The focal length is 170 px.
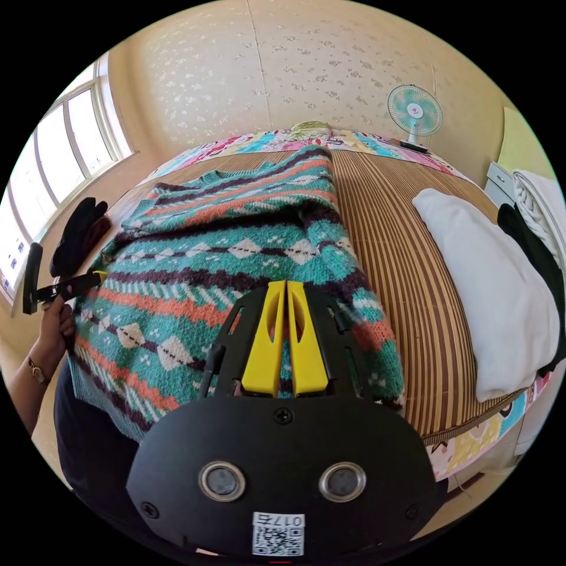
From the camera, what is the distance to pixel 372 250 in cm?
21.1

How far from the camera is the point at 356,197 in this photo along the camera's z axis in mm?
293

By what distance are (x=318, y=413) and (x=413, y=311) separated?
178 millimetres

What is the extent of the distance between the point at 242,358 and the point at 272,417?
0.031m

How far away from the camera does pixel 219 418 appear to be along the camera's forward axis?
0.042 meters

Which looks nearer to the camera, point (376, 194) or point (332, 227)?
point (332, 227)

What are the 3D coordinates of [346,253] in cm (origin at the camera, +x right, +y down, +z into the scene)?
(6.6, -3.8, 16.3)

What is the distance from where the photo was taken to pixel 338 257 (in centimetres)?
15.9

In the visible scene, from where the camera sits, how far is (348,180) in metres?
0.349

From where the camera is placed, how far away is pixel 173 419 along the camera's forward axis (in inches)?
1.51

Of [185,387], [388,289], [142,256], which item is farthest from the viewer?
[142,256]

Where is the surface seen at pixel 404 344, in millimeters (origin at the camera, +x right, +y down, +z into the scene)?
(126, 57, 139)

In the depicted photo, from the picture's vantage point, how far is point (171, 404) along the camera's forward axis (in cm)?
11.5

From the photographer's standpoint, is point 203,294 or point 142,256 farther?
point 142,256

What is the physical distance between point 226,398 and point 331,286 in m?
0.137

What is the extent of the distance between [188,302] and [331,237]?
18.2 centimetres

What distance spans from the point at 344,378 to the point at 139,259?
0.374m

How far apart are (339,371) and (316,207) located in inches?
7.74

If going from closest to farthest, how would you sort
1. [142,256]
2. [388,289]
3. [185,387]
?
[185,387] < [388,289] < [142,256]

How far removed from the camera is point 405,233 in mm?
226

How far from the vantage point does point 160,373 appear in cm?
13.2

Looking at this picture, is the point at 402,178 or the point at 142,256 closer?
the point at 142,256

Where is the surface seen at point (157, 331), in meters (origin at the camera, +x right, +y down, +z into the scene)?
(-0.151, 0.049, 0.161)
